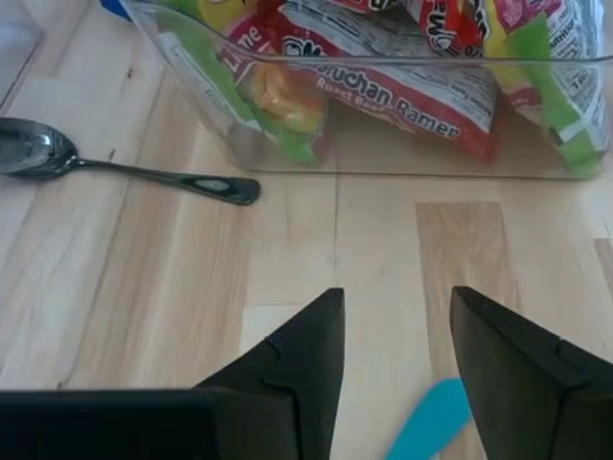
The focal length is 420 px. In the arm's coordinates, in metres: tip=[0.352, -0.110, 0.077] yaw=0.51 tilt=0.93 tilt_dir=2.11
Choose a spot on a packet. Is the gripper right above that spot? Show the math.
Packet: at (431, 100)
Going straight down, the gripper lands at: (398, 385)
Offset right in the image ~ 0.021 m
Offset up in the image ~ 0.129 m
Image right, in the arm's axes = (cos(yaw), sin(yaw)) = (cos(0.51), sin(0.51)) = (0.873, 0.488)
Image up, in the arm's axes = (-sin(yaw), cos(yaw)) = (-0.488, 0.873)
Move = offset right * image right + offset up * image up = 0.021 * (0.873, 0.488) + 0.129 * (-0.488, 0.873) = (-0.045, 0.123) m
New position = tip + move = (0.352, -0.110) + (-0.045, 0.123) = (0.307, 0.013) m
Length of the move = sqrt((-0.045)**2 + 0.123**2) = 0.131 m
Lined up (within 0.02 m)? 0.131 >= 0.02, so no
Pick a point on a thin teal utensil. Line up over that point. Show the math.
Thin teal utensil: at (442, 414)
Going straight down, the gripper lands at: (398, 385)
Offset right in the image ~ 0.017 m
Offset up in the image ~ -0.012 m
Image right, in the arm's axes = (cos(yaw), sin(yaw)) = (cos(0.51), sin(0.51)) = (0.873, 0.488)
Image up, in the arm's axes = (-sin(yaw), cos(yaw)) = (-0.488, 0.873)
Move = offset right * image right + offset up * image up = 0.017 * (0.873, 0.488) + (-0.012) * (-0.488, 0.873) = (0.021, -0.002) m
New position = tip + move = (0.352, -0.110) + (0.021, -0.002) = (0.373, -0.112) m
Length of the move = sqrt(0.021**2 + (-0.002)**2) = 0.021 m
Lined up before moving (within 0.02 m)? 0.021 >= 0.02, so no
